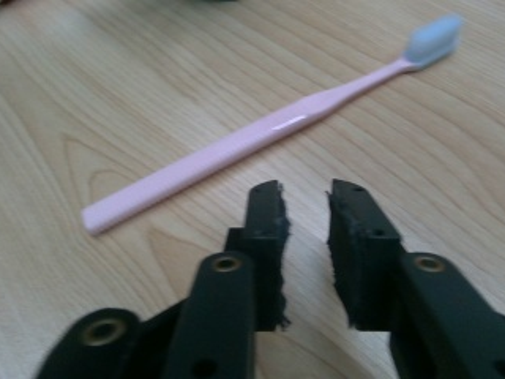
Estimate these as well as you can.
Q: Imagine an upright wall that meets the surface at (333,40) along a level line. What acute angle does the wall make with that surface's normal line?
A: ~0 deg
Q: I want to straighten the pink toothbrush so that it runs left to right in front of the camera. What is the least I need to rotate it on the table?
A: ~28 deg
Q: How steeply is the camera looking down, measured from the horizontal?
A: ~61 deg
